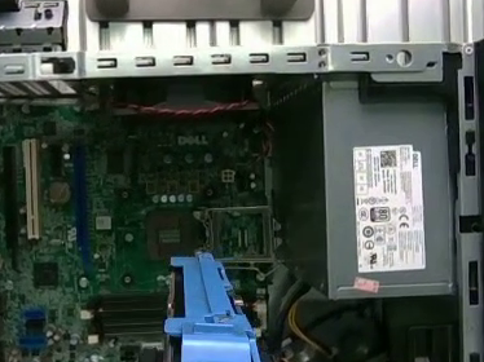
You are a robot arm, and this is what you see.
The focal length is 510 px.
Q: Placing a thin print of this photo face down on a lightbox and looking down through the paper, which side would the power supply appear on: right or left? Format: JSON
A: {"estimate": "left"}
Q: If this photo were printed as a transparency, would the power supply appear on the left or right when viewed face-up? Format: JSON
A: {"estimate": "right"}
